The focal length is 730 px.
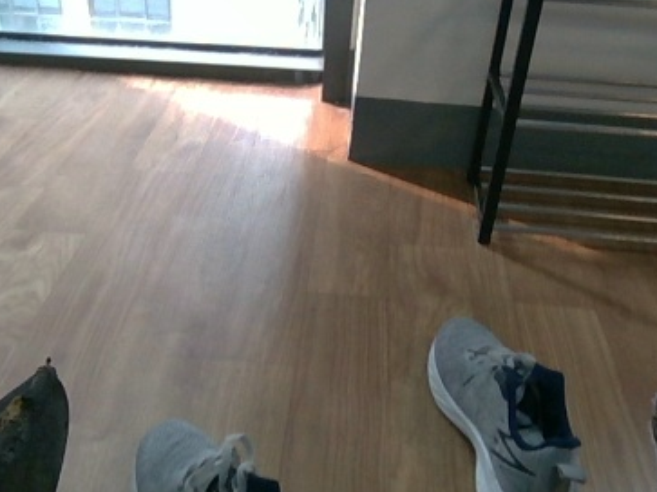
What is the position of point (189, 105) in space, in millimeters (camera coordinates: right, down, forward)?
(-285, -286, 1461)

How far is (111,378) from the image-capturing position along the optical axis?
78.5cm

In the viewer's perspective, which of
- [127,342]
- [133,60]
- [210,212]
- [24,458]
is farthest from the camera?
[133,60]

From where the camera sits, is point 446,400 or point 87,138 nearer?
point 446,400

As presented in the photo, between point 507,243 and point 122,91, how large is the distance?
0.90 m

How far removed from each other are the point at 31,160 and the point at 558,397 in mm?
970

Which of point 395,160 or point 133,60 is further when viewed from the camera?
point 133,60

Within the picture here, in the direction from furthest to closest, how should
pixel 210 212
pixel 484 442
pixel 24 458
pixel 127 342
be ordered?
pixel 210 212 > pixel 127 342 > pixel 484 442 > pixel 24 458

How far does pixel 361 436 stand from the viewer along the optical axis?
0.74m

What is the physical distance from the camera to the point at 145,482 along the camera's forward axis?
62.2 centimetres

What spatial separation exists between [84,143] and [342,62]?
0.53 meters

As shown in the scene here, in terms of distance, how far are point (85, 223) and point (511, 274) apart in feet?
2.01

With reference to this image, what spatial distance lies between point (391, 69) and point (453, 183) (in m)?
0.21

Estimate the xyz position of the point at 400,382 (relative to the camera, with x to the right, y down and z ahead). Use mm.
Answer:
(79, 150, 803)

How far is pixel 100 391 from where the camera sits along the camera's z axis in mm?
768

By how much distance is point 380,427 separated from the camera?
0.75m

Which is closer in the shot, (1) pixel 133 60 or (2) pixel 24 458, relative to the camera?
(2) pixel 24 458

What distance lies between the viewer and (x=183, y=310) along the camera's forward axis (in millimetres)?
890

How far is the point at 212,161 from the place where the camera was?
124.5 cm

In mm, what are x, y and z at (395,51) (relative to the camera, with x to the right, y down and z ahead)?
(105, -308, 1150)

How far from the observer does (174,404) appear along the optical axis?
76.0cm

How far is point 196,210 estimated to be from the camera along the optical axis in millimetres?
1101

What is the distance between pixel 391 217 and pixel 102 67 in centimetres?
85.3
